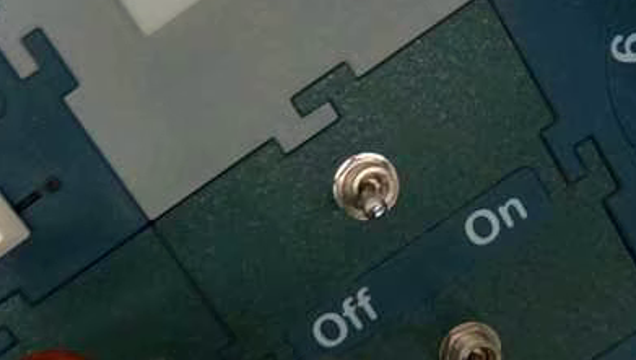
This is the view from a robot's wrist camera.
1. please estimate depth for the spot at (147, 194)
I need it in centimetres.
I'd estimate 16.9 cm.
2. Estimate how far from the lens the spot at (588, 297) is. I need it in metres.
Depth: 0.196 m.
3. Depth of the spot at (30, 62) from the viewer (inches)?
The camera is 6.3 in from the spot at (30, 62).
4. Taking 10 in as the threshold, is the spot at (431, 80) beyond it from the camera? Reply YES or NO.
NO.
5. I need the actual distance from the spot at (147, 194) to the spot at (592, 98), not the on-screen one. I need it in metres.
Best guess: 0.113 m.
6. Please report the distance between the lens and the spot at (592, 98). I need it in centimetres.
It's about 19.1 cm away.
